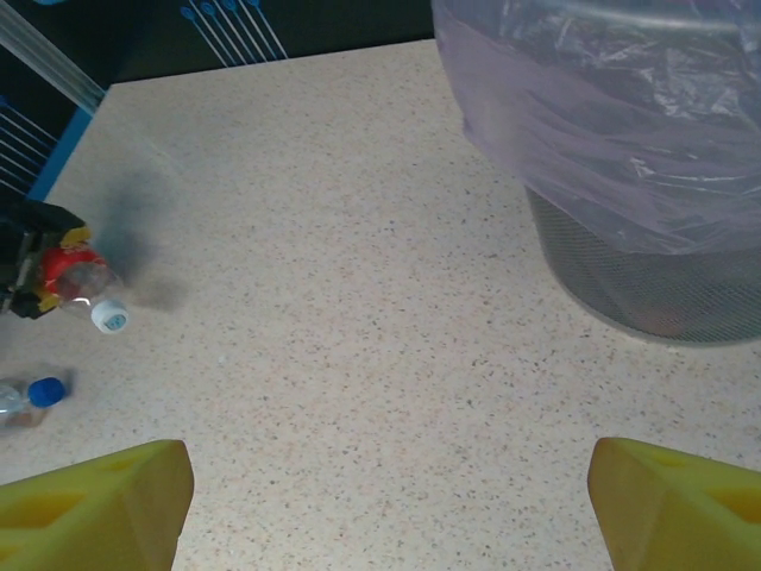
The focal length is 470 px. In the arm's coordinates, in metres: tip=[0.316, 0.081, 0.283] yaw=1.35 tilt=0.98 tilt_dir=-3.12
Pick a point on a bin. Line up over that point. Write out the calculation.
Bin: at (642, 179)
Going straight down, the gripper lands at: (521, 510)
Error right in the image ≈ 0.067 m
Error up in the image ≈ 0.079 m
Image right, in the arm's axes = (cos(yaw), sin(yaw)) = (cos(1.35), sin(1.35)) = (0.219, 0.976)
Image up, in the arm's axes = (-sin(yaw), cos(yaw)) = (-0.976, 0.219)
Move = error right · image right + error up · image up = 0.067 · (0.219, 0.976) + 0.079 · (-0.976, 0.219) = (-0.062, 0.083) m
New position = tip + move = (0.316, 0.081) + (-0.062, 0.083) = (0.254, 0.164) m
Length of the move = √((-0.062)² + 0.083²) = 0.104 m
Already lined up (within 0.02 m)? 0.104 ≥ 0.02, so no
